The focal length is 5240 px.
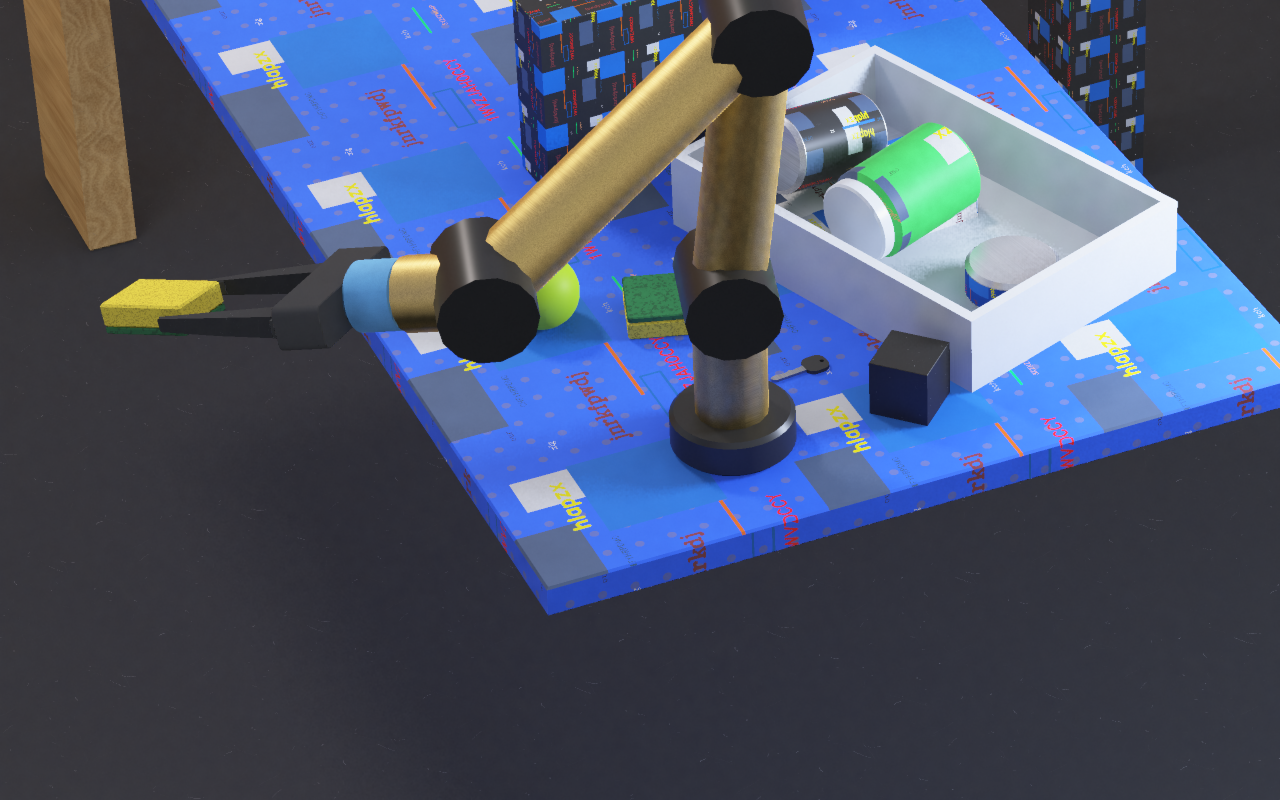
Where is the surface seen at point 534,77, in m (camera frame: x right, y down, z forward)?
(-0.096, -0.293, 4.767)

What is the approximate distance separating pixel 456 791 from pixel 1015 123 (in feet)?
3.554

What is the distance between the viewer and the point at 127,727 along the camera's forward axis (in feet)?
18.182

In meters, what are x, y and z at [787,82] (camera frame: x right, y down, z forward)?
(0.119, -0.257, 4.245)

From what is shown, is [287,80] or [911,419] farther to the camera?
[287,80]

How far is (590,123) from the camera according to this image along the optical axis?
479.8cm

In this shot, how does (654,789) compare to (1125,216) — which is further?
(654,789)

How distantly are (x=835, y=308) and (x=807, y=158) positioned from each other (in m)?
0.144

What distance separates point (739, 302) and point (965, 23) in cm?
76.9

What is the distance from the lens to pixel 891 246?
182.93 inches

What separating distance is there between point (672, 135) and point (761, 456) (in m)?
0.353

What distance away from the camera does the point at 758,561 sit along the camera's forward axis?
5733 mm

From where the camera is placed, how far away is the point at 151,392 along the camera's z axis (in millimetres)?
6040

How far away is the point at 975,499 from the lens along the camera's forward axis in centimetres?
580.9

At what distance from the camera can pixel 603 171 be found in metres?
4.215

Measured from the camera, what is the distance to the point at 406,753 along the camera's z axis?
5.488 metres

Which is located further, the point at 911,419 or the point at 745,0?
the point at 911,419

